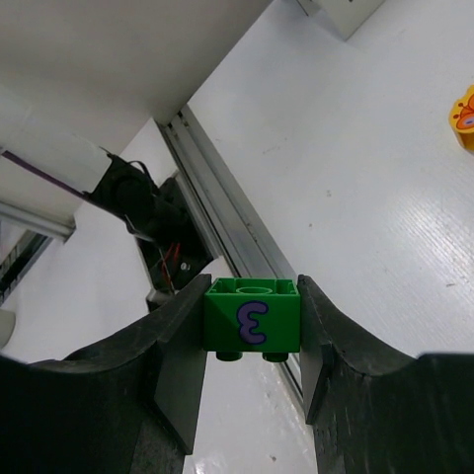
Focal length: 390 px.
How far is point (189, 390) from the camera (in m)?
0.104
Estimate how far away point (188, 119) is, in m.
0.682
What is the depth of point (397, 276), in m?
0.349
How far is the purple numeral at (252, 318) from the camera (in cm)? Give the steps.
True size: about 1.4 cm
Endpoints: (252, 301), (252, 344)
Apparent size = 344 - 301 = 43 px
Distance from the camera = focal length * true size / apparent size = 390 * 1.4 / 43 = 12.7 cm
